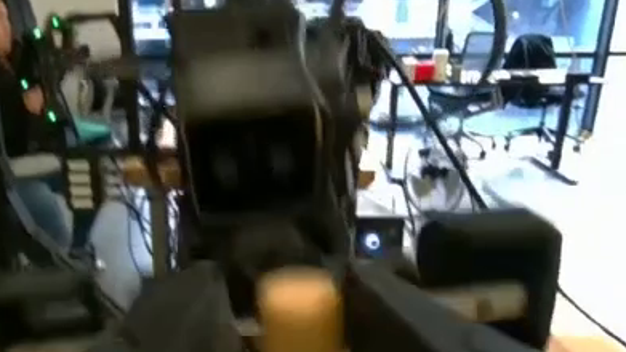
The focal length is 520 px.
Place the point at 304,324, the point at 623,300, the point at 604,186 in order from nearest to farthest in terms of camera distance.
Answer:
the point at 304,324
the point at 623,300
the point at 604,186

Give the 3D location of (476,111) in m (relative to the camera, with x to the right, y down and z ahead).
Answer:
(1.371, -0.550, 4.734)

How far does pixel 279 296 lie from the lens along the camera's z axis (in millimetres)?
100

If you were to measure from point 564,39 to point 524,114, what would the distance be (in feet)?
2.210

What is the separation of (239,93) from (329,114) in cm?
2.9

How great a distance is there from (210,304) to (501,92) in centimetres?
487.9

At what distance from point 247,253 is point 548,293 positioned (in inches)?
3.90

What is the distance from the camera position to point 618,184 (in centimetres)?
416.1

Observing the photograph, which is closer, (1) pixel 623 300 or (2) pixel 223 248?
(2) pixel 223 248

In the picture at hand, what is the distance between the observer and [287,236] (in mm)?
172

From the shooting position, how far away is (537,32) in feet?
15.259

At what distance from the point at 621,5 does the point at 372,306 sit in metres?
5.223

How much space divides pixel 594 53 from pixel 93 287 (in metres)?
5.149

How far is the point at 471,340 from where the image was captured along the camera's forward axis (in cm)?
7.5

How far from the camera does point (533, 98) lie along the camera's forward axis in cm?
462.9

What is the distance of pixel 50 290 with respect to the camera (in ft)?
0.506

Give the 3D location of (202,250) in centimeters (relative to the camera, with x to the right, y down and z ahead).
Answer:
(-3.7, 2.5, 17.0)

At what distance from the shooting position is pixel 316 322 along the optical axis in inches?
3.86

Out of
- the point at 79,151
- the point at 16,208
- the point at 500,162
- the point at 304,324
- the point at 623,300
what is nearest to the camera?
the point at 304,324

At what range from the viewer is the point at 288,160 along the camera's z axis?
0.170 meters

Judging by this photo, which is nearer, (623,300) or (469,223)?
(469,223)

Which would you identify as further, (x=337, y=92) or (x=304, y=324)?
(x=337, y=92)

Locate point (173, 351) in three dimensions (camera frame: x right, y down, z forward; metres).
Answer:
(-0.018, 0.023, 0.065)
